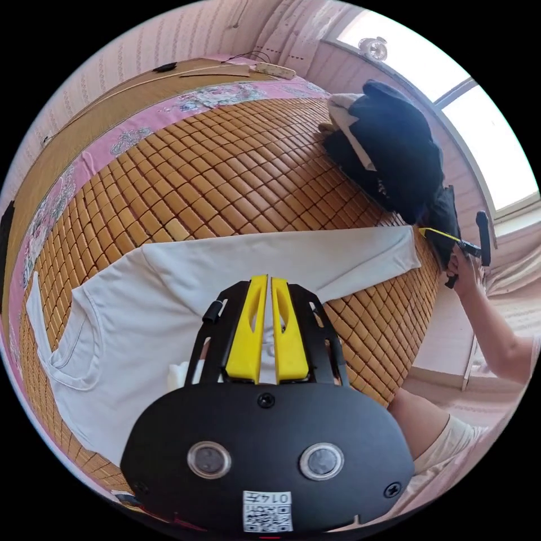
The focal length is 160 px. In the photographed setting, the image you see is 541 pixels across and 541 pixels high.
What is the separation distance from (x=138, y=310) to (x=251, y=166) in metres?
0.32

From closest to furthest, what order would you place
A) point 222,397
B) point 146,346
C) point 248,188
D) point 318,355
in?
point 222,397 < point 318,355 < point 146,346 < point 248,188

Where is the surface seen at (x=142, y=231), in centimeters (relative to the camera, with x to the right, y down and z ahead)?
(-21.0, -7.1, 19.6)

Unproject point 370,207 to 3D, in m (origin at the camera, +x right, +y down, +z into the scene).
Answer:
(0.255, -0.181, 0.347)

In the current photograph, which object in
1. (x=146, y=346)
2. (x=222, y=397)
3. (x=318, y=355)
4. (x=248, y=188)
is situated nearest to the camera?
(x=222, y=397)

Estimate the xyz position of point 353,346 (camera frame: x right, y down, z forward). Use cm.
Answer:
(15.4, 13.6, 26.6)

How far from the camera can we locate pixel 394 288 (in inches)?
12.85

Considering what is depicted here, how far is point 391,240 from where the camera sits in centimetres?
34.7

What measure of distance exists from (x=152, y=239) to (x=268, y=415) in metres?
0.27

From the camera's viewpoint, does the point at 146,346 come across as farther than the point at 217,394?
Yes

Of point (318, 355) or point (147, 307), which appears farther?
point (147, 307)

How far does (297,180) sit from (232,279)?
0.24 metres

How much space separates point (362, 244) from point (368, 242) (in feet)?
0.08

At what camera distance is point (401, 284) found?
337 mm

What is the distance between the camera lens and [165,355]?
182 mm

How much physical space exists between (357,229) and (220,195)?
290 mm

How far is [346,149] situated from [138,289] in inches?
19.39

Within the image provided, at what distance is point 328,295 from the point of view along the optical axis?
0.26 m

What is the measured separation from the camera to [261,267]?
0.24 m

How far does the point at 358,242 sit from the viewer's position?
0.31 metres

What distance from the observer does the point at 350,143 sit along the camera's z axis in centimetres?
25.4

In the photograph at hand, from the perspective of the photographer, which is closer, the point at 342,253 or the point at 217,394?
the point at 217,394

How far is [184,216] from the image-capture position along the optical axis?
0.719ft
